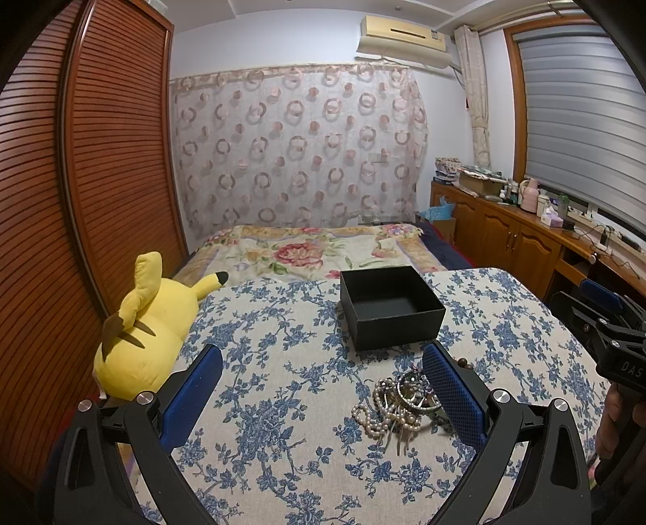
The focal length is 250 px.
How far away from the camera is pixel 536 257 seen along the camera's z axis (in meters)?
1.067

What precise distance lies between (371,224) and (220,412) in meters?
2.253

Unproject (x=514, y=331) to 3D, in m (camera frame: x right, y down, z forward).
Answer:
(0.329, 0.096, 0.325)

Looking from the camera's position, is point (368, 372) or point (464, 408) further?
point (368, 372)

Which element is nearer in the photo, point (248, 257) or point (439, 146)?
point (248, 257)

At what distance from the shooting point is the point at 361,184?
2140 millimetres

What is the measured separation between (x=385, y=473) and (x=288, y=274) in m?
0.945

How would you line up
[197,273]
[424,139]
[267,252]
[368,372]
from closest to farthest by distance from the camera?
[368,372] < [197,273] < [267,252] < [424,139]

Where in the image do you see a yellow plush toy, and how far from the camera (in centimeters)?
[149,323], 50.4 centimeters

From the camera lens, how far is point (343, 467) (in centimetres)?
18.7

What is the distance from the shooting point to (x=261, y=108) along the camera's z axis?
1715 millimetres

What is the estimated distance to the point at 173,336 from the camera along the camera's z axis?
53.7 centimetres

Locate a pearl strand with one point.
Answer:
(375, 433)

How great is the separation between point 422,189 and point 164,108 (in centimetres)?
224.0

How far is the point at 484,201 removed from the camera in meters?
1.488

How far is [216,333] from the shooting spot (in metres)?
0.361

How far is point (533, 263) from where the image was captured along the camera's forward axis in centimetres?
109.7

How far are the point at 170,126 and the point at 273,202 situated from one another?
1.255 m

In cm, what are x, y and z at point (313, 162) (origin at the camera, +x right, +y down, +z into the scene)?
(-8.6, -98.0, 200.5)
